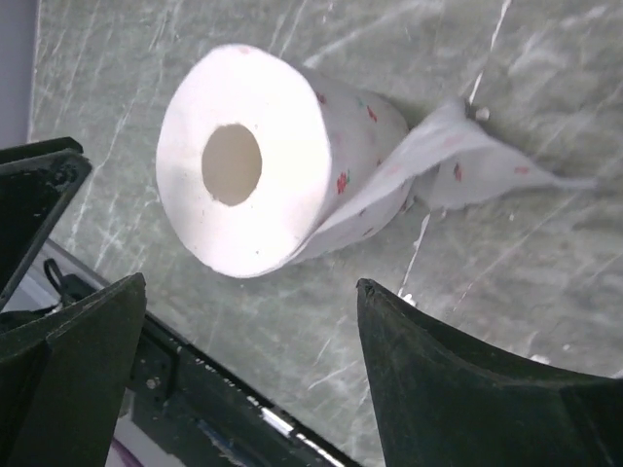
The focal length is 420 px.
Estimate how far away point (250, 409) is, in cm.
36.7
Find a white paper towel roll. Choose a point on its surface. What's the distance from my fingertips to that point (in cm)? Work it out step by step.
Where the fingertips would meet: at (248, 284), depth ≈ 14.9 cm
White paper towel roll: at (278, 138), depth ≈ 18.6 cm
Forward = object depth − fingertip depth = 18.6 − 14.9 = 3.7 cm
Right of the fingertips ≈ 1.2 cm
Down from the fingertips ≈ -6.0 cm
Total distance = √(forward² + right² + down²) = √(3.7² + 1.2² + (-6.0)²) = 7.2 cm
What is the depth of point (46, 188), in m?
0.178
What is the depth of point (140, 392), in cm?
44.7
